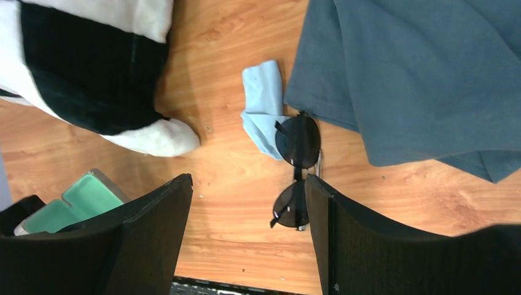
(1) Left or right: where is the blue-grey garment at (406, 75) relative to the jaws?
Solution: Right
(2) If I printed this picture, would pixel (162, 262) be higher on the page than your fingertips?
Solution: No
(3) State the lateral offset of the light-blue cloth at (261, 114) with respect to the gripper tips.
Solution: Right 0.9cm
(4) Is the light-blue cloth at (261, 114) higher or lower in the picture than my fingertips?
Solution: Higher
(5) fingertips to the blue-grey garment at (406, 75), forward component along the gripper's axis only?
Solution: 11.3cm
